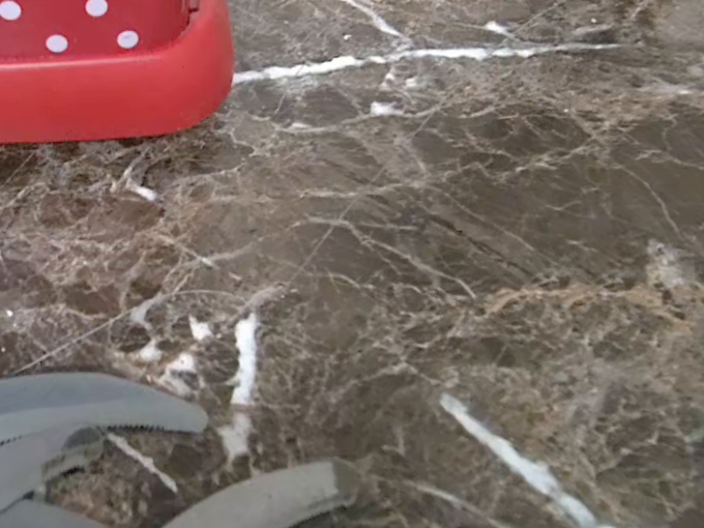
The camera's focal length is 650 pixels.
The surface at x=671, y=10 has a depth from the camera of 322 mm.
The distance from the camera to the surface at x=560, y=289 is 227 mm.
With the surface at x=171, y=20 set to zero depth, the surface at x=338, y=16 sits at 91 mm.
The z-distance from the camera to the surface at x=293, y=494 is 167 mm.
From the viewpoint of this photo, the surface at x=274, y=300 is 196 mm away.
Along the camera's viewing axis, the surface at x=47, y=17 is 158 mm out.
